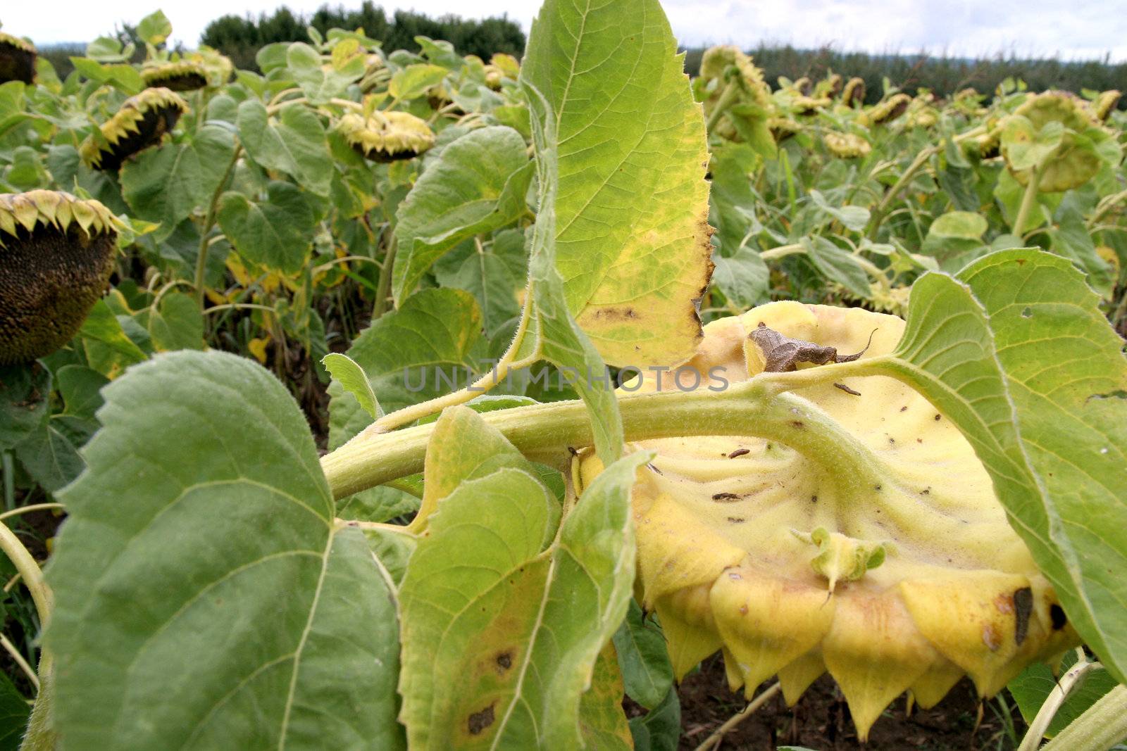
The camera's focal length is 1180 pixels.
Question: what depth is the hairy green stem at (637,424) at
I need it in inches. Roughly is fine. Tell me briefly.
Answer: It's 22 inches away.

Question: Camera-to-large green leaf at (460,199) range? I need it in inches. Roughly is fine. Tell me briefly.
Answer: I'd say 40 inches.

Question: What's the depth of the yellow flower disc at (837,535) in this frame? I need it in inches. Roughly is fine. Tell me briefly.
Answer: 22 inches from the camera.

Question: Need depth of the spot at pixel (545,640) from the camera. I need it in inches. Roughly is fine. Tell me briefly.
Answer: Approximately 20 inches.

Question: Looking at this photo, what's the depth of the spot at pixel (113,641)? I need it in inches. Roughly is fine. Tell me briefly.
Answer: It's about 17 inches away.

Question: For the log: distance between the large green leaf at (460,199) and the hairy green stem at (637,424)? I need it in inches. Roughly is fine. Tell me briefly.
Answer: Somewhere around 19 inches.

